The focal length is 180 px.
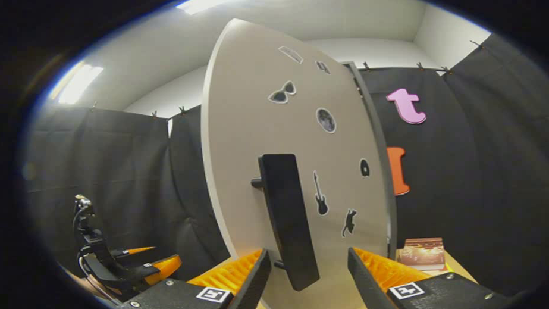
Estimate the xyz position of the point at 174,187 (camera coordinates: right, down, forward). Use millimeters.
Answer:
(-728, 215, 1113)

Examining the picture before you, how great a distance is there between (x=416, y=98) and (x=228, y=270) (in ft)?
3.907

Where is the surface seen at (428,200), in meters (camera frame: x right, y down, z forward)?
(0.815, 0.230, 0.660)

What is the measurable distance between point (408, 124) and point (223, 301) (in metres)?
1.095

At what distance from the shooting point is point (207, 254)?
1.086m

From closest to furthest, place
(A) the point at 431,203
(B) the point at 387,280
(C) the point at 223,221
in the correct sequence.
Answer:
(B) the point at 387,280
(C) the point at 223,221
(A) the point at 431,203

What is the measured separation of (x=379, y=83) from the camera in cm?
90.4

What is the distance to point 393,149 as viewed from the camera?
2.706 ft

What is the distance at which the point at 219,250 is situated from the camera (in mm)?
1095

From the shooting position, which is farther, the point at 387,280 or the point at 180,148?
the point at 180,148

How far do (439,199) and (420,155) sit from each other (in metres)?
0.298

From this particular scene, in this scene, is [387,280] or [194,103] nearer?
[387,280]

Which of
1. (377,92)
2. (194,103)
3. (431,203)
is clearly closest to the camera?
(431,203)

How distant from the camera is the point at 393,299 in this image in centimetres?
4.0

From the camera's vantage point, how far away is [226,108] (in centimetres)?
15.6

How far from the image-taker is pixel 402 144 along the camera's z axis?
2.614 ft

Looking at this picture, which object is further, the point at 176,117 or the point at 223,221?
the point at 176,117

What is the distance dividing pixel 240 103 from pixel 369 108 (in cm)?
34.2

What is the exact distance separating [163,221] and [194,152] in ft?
2.109

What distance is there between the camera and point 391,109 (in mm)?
851

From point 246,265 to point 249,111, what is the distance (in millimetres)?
154

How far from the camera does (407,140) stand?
0.783 meters

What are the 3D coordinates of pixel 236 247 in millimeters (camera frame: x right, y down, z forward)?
(-34, 82, 125)
